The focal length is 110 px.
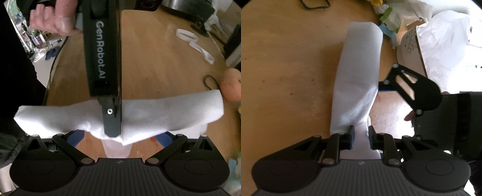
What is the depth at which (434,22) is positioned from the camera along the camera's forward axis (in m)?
0.192

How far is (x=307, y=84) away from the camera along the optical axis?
0.138 metres

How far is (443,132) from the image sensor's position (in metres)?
0.125

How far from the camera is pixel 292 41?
0.117 metres

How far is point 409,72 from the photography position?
152 mm

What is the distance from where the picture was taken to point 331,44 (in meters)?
0.161

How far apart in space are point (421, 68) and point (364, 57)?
17.6cm

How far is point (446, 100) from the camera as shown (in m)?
0.128

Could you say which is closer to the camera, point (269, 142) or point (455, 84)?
point (269, 142)

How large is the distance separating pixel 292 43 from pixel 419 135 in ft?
0.723

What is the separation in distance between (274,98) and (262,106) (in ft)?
0.059

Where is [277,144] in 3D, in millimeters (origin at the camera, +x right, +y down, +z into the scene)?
(-103, 49, 108)

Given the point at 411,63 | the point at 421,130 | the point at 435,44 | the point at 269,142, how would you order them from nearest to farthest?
the point at 269,142 → the point at 421,130 → the point at 435,44 → the point at 411,63

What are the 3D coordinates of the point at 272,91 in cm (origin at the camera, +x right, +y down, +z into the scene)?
(-10.4, -1.7, 10.6)

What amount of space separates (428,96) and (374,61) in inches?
3.63

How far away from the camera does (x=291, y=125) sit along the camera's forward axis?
12.3 centimetres

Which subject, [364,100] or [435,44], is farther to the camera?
[435,44]

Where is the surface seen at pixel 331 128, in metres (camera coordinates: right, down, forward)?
(-0.038, 0.032, 0.151)

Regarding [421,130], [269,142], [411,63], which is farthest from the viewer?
[411,63]

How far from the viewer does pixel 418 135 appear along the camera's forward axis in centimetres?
14.5

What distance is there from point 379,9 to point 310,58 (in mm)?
249

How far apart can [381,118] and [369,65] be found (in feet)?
0.469

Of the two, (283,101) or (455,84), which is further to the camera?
(455,84)
